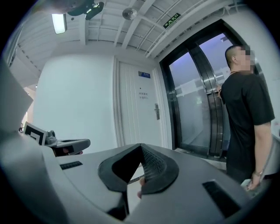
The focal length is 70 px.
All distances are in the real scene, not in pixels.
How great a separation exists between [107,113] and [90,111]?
9.05 inches

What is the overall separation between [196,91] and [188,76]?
363mm

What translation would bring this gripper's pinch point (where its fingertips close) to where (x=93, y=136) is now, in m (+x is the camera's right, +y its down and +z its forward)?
(-0.616, 0.280, 0.630)

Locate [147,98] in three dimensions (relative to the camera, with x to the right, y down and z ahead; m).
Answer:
(0.126, -0.247, 1.270)

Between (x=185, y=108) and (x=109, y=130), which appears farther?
(x=185, y=108)

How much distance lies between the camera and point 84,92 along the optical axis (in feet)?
2.39

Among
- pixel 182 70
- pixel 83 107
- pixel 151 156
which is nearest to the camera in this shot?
pixel 151 156

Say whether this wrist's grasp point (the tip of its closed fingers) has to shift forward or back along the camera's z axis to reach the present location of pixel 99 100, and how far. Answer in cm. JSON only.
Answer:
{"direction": "forward", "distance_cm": 72.6}

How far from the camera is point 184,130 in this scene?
4.182ft

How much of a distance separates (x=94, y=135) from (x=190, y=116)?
1701 mm

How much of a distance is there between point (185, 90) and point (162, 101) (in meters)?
0.56

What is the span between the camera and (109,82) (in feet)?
3.04

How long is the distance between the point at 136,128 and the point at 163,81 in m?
1.32

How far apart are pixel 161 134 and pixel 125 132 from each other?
30.96 inches

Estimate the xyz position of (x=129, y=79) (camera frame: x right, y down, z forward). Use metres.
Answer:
(-0.204, -0.587, 1.135)

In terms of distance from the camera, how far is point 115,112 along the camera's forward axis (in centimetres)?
91.3

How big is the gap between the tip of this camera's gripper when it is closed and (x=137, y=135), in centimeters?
104.4

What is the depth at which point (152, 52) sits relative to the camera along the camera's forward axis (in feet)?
4.34

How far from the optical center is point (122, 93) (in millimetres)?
1048

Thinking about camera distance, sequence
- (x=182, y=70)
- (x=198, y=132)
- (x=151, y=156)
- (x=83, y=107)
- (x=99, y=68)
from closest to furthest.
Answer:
(x=151, y=156), (x=83, y=107), (x=99, y=68), (x=198, y=132), (x=182, y=70)

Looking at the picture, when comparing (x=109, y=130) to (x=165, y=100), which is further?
(x=165, y=100)

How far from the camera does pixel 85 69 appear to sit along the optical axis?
747 millimetres

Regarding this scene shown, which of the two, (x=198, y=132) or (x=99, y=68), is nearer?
(x=99, y=68)

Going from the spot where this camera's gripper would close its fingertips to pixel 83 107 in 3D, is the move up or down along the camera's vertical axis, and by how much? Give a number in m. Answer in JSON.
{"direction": "up", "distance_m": 0.104}

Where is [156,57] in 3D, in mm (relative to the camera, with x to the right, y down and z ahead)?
(471, -1580, 1593)

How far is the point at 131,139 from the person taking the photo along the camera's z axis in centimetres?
102.9

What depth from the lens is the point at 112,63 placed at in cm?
96.7
